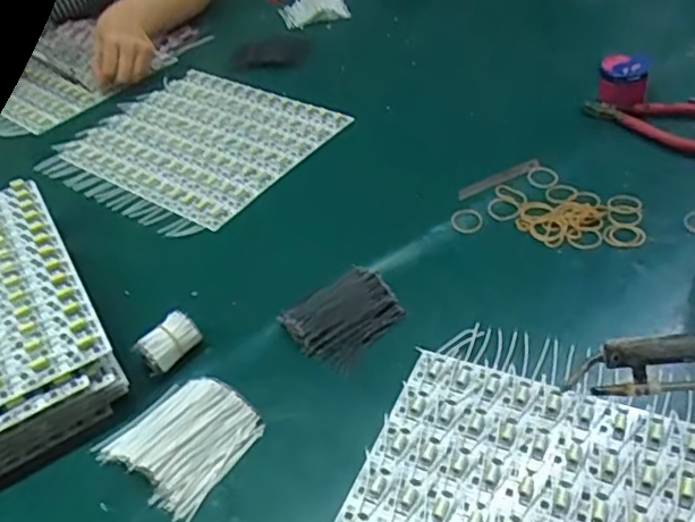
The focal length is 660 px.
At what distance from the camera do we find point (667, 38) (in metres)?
1.042

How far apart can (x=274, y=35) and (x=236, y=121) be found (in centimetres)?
22.9

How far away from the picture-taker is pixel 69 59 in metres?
0.989

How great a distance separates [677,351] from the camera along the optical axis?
0.294m

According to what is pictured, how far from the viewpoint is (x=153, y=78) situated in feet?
3.022

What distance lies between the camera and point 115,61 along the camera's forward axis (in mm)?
872

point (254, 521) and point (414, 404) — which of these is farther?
point (414, 404)

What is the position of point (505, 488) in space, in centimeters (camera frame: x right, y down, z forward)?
(10.2, 14.7, 42.3)

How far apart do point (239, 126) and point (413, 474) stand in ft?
1.683

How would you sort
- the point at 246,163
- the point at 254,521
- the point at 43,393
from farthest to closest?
the point at 246,163 > the point at 43,393 > the point at 254,521

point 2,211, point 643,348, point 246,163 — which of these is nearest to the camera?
point 643,348

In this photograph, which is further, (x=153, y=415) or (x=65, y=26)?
(x=65, y=26)

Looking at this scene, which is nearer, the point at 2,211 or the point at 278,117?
the point at 2,211

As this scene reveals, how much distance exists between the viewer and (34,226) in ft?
2.029

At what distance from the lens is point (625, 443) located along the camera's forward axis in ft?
1.431

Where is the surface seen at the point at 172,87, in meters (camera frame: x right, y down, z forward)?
(-0.239, -0.237, 0.898)

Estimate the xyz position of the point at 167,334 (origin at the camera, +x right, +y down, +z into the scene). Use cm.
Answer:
(-14.8, 6.0, 53.7)

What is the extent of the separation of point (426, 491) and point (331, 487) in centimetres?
6.5

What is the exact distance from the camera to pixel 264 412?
501mm

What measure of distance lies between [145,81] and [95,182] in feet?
0.760

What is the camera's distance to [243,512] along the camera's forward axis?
441mm

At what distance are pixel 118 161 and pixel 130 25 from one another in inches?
9.48

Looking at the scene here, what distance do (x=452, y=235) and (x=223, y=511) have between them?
320 mm
